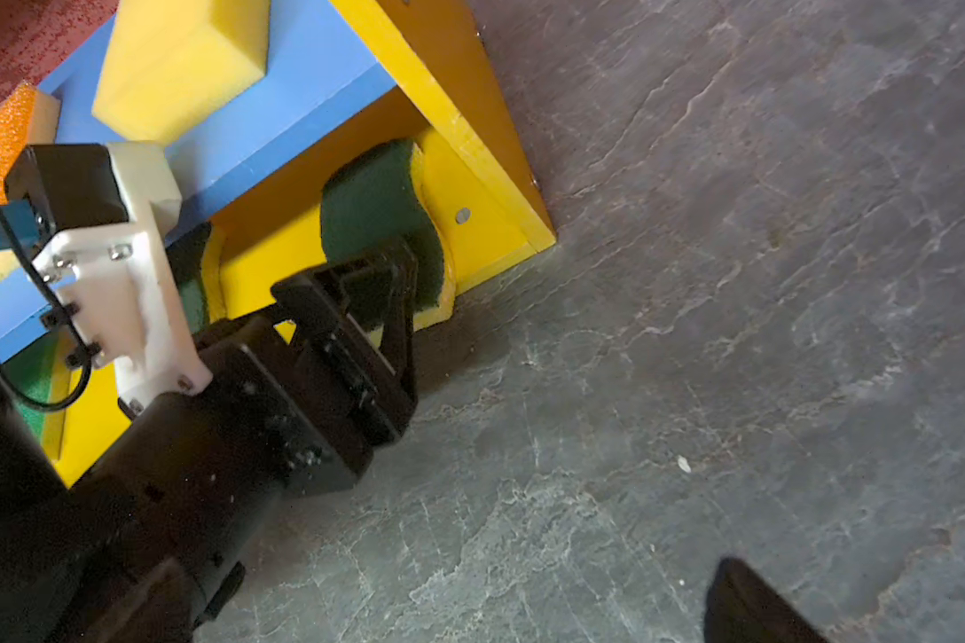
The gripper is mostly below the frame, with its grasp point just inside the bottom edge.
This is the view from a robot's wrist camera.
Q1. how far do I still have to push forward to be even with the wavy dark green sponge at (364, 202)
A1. roughly 260 mm

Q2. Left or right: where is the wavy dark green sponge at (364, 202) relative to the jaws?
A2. left

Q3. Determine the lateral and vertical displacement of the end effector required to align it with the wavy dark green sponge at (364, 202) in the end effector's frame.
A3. left 45 mm and down 36 mm

